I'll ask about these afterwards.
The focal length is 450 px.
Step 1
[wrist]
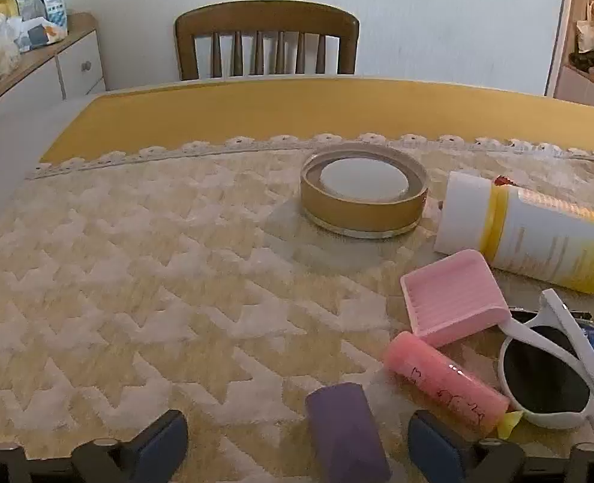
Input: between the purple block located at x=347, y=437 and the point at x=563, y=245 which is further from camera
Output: The point at x=563, y=245
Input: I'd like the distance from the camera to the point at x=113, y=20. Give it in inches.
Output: Around 38.4in
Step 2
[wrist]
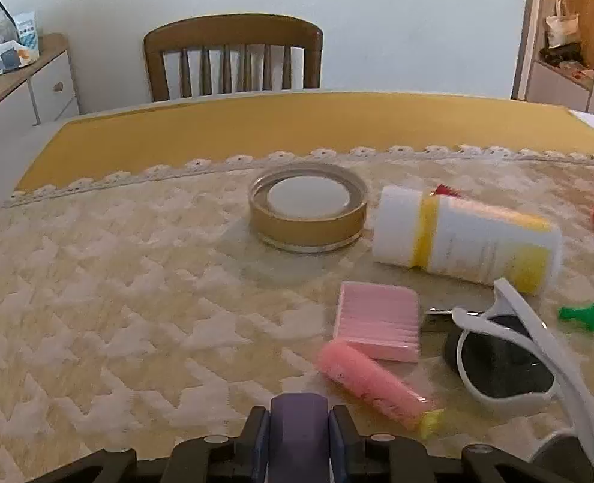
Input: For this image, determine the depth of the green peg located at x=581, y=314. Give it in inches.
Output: Around 8.5in
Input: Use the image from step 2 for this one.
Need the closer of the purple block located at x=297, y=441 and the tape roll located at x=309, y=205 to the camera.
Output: The purple block
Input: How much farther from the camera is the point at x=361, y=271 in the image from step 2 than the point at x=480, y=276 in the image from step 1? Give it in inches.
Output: 2.6in
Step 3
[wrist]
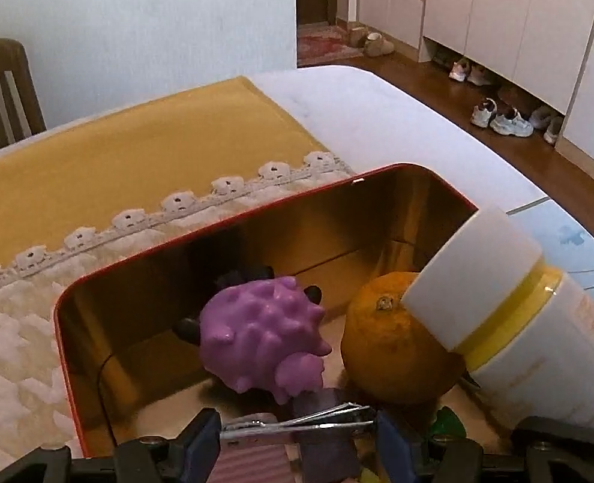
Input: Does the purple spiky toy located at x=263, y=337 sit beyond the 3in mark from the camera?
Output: Yes
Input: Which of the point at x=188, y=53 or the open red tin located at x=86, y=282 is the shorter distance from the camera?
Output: The open red tin located at x=86, y=282
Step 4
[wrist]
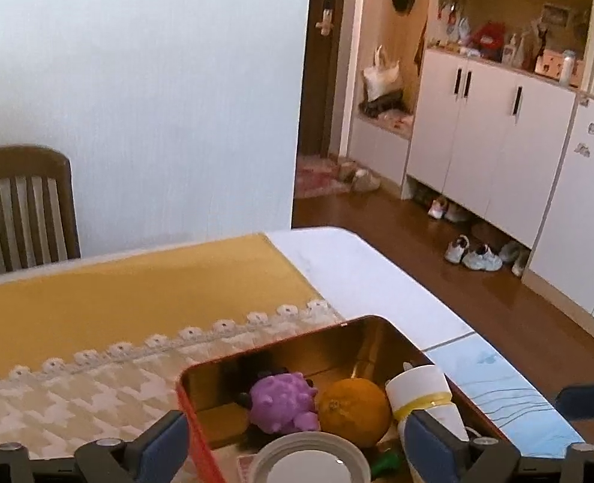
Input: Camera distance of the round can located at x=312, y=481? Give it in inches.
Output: Around 9.7in
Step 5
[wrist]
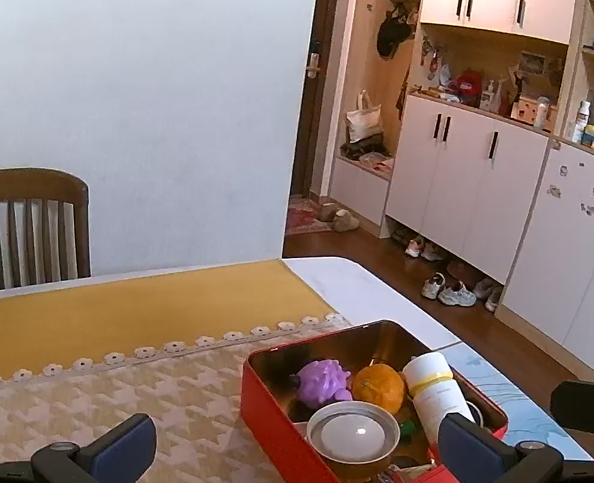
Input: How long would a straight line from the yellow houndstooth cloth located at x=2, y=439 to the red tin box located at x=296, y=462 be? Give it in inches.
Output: Around 10.5in
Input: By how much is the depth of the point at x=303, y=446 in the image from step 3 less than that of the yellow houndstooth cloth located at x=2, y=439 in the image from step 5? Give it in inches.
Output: 6.0in
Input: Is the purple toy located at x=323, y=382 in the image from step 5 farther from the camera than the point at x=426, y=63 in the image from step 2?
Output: No
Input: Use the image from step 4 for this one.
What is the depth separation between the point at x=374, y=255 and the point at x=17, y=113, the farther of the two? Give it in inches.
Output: Around 13.4in
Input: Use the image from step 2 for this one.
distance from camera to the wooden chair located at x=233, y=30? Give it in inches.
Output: Around 38.9in
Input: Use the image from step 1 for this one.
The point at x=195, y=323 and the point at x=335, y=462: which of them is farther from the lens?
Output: The point at x=195, y=323
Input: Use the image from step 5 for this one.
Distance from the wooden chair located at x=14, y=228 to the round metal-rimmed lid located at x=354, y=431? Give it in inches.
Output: Around 42.5in
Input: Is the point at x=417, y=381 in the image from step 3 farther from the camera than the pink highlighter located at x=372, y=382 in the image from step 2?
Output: No
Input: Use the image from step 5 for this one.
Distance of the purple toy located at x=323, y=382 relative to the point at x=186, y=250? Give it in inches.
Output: Around 42.4in
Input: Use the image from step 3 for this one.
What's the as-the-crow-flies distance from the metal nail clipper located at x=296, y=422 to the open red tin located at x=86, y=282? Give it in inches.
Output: Around 3.8in
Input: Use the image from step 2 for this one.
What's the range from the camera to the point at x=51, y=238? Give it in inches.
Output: Around 11.4in
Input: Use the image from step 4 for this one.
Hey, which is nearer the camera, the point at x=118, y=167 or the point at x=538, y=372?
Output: The point at x=118, y=167
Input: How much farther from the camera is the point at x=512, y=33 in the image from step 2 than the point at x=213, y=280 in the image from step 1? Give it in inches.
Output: 36.9in
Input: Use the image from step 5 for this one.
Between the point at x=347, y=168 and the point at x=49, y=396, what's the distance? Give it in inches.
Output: Around 114.5in
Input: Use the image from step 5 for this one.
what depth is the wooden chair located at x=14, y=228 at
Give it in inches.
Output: Around 40.7in
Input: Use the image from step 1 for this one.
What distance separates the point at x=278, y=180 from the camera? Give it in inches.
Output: Around 11.7in
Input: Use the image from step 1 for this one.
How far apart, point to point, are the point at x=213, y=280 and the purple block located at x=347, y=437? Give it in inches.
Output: Around 4.4in
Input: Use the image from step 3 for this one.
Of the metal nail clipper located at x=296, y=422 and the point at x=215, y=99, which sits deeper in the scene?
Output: The point at x=215, y=99
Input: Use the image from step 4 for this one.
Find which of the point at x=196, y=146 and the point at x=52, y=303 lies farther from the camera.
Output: The point at x=196, y=146
